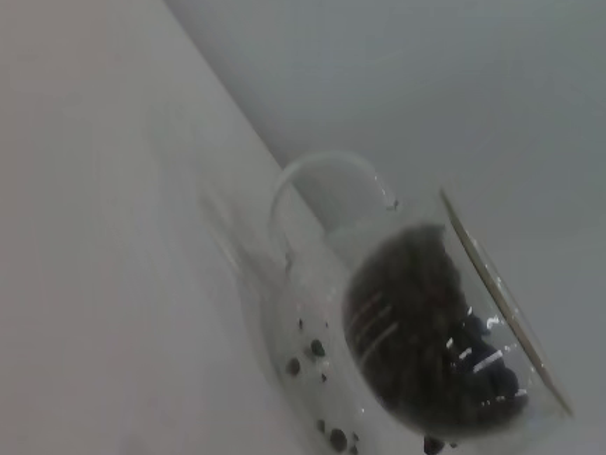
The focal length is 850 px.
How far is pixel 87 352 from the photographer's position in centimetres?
19.7

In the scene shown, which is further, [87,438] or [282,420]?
[282,420]

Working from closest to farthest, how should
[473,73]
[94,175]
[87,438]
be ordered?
[87,438] → [94,175] → [473,73]

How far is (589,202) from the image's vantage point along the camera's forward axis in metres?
0.519

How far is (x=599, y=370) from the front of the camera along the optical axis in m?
0.578

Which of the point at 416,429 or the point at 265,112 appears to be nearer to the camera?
the point at 416,429

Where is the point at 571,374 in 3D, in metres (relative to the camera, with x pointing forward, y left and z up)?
(0.579, -0.178, -0.097)

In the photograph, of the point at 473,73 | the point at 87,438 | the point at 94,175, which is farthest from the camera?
the point at 473,73

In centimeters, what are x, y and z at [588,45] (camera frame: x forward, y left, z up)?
(47.3, -15.6, 10.0)

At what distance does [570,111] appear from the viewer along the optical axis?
49.1 centimetres

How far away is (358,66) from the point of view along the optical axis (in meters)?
0.471

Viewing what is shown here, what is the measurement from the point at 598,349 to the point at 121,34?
0.383 m

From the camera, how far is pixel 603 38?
47.1 centimetres

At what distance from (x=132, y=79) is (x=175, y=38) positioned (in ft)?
0.343

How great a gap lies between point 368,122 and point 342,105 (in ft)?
0.061

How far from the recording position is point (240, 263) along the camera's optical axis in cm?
33.0

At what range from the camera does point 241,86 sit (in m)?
0.471

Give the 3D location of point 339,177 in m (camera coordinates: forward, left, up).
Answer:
(0.501, -0.021, 0.030)

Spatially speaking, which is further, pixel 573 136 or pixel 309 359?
pixel 573 136

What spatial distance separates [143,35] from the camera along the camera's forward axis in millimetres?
372

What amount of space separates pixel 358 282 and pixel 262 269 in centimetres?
6.7

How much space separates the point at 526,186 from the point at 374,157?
9.4cm
